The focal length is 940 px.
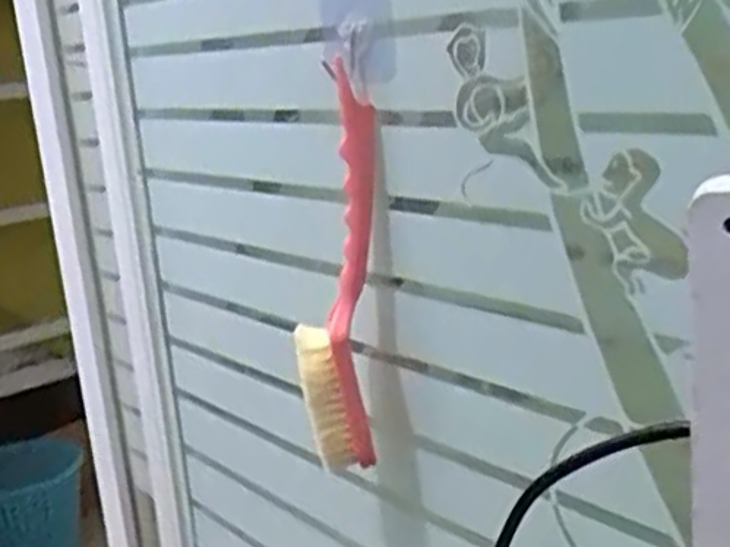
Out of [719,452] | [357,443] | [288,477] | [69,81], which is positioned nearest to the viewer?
[719,452]

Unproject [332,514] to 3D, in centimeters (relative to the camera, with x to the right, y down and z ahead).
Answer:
(-2.0, 15.0, 58.4)

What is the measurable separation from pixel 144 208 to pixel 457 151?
331mm

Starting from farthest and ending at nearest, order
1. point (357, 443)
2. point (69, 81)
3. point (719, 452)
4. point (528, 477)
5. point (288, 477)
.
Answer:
point (69, 81) → point (288, 477) → point (357, 443) → point (528, 477) → point (719, 452)

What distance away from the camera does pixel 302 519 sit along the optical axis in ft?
2.022

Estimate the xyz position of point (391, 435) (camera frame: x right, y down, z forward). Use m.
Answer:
(0.015, 0.090, 0.522)

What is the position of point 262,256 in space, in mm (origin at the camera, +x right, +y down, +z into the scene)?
(-65, -11, 590)

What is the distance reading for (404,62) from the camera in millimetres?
446

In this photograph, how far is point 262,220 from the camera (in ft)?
1.898

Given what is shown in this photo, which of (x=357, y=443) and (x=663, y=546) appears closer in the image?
(x=663, y=546)

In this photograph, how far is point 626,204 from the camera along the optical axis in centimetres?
37.2

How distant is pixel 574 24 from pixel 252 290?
0.307 metres

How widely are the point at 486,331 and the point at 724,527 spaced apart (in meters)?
0.163

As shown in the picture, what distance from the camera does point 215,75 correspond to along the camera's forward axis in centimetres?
58.7

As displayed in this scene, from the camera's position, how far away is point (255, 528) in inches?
26.37

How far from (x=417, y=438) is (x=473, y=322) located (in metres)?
0.087

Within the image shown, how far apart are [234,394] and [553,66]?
363mm

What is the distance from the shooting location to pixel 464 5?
0.410m

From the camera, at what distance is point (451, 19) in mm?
419

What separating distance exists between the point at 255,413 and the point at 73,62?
1.260 feet

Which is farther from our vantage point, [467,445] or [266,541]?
[266,541]

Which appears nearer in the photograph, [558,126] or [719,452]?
[719,452]

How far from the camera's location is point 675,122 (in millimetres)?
345
